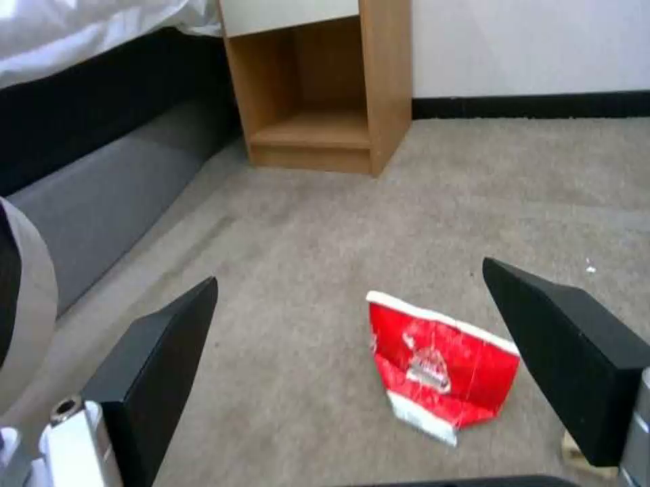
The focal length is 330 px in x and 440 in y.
**Question:** What is the distance between the camera and the packet located at (x=440, y=364) in centimeters? Round it.
**Answer:** 36

**Question:** Find the distance between the spot at pixel (x=166, y=253) and the camera. Answer in centimeters. Round it.
**Answer:** 72

**Question:** Is the spot at pixel (x=413, y=191) less than 100 cm from the camera? Write 1 for yes and 0 for no.
**Answer:** 1

**Question:** How far is the packet located at (x=440, y=364) away from the spot at pixel (x=307, y=86) in centimeters? Round it.
**Answer:** 94

**Question:** If I'm looking through this camera, how far away is the spot at pixel (x=326, y=28) in centimeters? Round it.
**Answer:** 103

**Question:** The spot at pixel (x=419, y=198) further away than the spot at pixel (x=307, y=86)? Write 1 for yes and 0 for no.
**Answer:** 0

**Question:** Is the spot at pixel (x=43, y=193) more distant from the camera than 30 cm? Write 1 for yes and 0 for no.
**Answer:** 1

**Question:** what depth is the spot at pixel (x=89, y=35) at
Answer in centimeters. Round it.
**Answer:** 59

